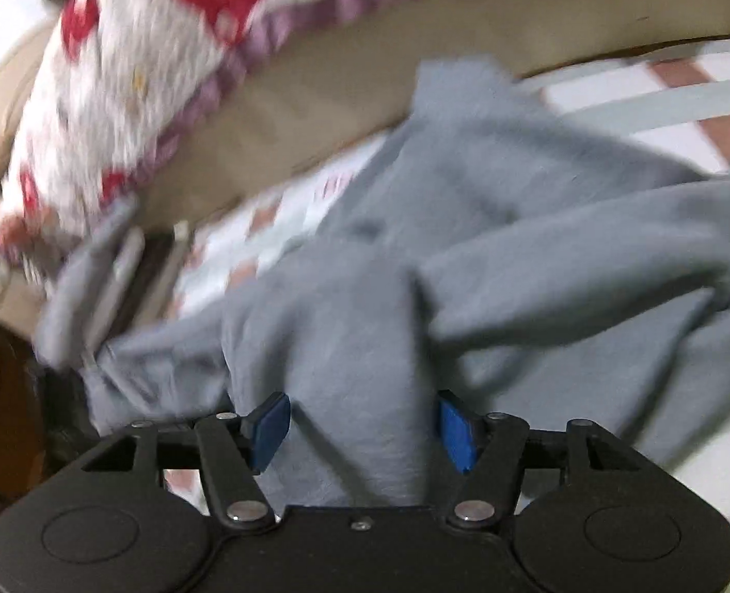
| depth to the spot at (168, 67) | 445 millimeters |
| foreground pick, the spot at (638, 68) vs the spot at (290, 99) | The spot at (638, 68) |
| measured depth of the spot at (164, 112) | 519 millimeters |
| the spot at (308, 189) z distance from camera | 553 millimeters |
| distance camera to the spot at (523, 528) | 49 millimeters |
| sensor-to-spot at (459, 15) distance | 336 millimeters |
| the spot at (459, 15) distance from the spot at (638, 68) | 226 millimeters |
